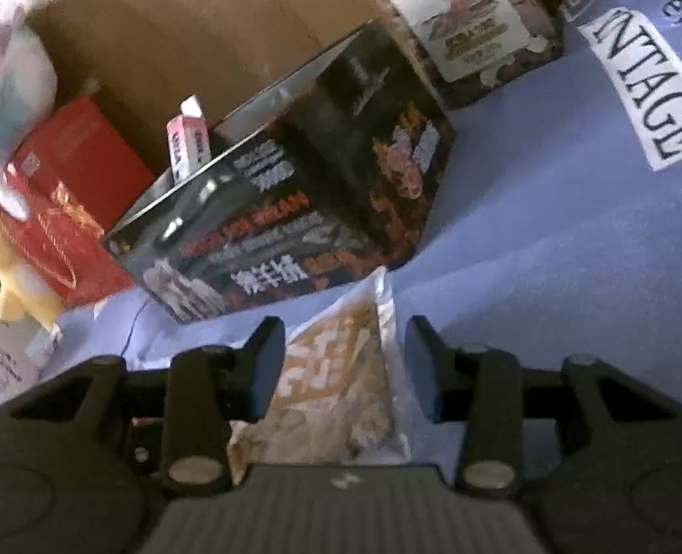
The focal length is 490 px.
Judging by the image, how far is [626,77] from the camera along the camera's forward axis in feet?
0.623

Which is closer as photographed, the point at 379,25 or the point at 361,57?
the point at 361,57

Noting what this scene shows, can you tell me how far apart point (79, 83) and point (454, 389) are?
56.3 cm

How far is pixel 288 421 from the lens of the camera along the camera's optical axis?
0.586ft

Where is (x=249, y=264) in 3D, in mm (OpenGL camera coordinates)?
(-47, 6, -253)

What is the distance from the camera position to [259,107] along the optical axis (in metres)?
0.331

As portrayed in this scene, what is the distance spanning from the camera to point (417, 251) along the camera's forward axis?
220 millimetres

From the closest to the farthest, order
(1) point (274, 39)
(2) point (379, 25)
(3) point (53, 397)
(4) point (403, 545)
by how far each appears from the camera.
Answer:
(4) point (403, 545) < (3) point (53, 397) < (2) point (379, 25) < (1) point (274, 39)

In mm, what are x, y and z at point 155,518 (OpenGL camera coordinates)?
(-21, -29, -51)

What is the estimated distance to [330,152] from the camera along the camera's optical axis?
194 mm

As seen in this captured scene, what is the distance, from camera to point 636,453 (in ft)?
0.189

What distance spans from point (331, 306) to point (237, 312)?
9.6 centimetres

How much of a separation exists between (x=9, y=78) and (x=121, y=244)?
273mm

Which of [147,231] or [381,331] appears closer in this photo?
[381,331]

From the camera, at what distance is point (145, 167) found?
546 mm

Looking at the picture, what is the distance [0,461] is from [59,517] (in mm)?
15

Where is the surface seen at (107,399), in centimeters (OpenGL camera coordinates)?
(-3.9, -2.1, -7.5)

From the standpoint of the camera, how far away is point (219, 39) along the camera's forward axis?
0.416 meters

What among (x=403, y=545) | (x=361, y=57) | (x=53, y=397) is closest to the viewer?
(x=403, y=545)

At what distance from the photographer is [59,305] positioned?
1.987ft

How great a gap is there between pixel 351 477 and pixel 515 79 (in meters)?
0.269

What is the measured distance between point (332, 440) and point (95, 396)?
0.327 feet

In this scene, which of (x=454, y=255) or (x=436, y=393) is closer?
(x=436, y=393)
